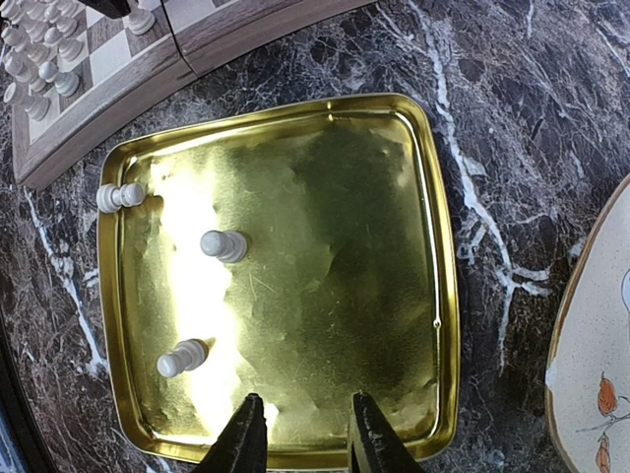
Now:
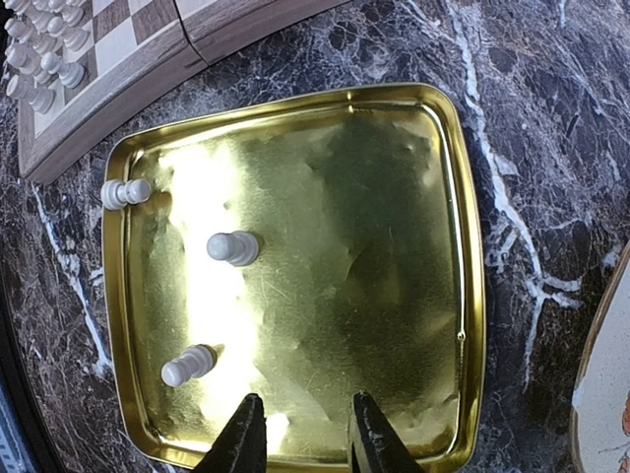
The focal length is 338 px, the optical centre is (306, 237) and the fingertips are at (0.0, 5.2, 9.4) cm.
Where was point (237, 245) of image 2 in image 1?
[228, 242]
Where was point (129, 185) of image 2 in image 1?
[124, 189]
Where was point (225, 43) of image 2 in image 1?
[215, 57]
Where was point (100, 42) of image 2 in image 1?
[95, 53]
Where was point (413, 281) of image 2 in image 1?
[390, 273]
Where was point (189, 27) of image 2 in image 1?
[181, 41]
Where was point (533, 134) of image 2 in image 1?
[499, 137]
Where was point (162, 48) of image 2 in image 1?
[156, 61]
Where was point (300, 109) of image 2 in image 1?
[284, 118]
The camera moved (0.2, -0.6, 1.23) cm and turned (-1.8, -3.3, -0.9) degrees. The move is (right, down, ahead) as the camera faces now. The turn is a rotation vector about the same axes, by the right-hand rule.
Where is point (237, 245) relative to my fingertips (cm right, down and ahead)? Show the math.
Match in image 1: (228, 242)
Lens distortion: small
Without the rotation = (228, 242) rotated by (1.8, 3.3, 0.9) degrees = (248, 230)
Disparity in y = 230 - 245 = -15 px
Pixels from centre = 230 - 237 = -7 px
Depth = (focal length * move down - pixels from centre * move ahead) / disparity = (338 * (-0.6) - (-7) * 1.23) / (-15) = (-202.8 - (-8.61)) / (-15) = -194.19 / (-15) = 12.9 cm
Right of the camera = (x - centre x) * depth / focal length = (237 - 306) * 12.9 / 338 = -2.6 cm
Down from the camera = (y - centre y) * depth / focal length = (245 - 237) * 12.9 / 338 = 0.3 cm
From the fingertips = (right, down, depth) - fingertips = (-2.6, 0.3, 12.9) - (0.0, 5.2, 9.4) = (-2.6, -4.9, 3.5) cm
Between the fingers? no
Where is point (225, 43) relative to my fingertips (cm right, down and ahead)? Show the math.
Match in image 1: (215, 57)
Lens distortion: too large to triangulate
Estimated depth: about 15.3 cm
Right of the camera: about -4.2 cm
Down from the camera: about -10.1 cm
From the fingertips = (right, down, depth) - fingertips = (-4.2, -10.1, 15.3) - (0.0, 5.2, 9.4) = (-4.2, -15.3, 5.9) cm
Between the fingers? no
